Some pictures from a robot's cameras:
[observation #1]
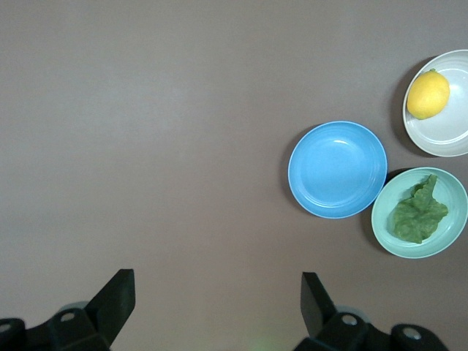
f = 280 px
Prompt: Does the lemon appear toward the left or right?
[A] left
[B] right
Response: B

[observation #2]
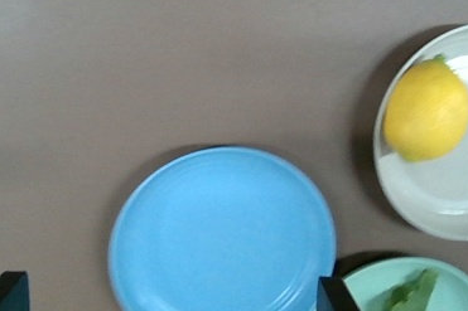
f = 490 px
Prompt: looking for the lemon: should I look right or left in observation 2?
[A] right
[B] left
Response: A

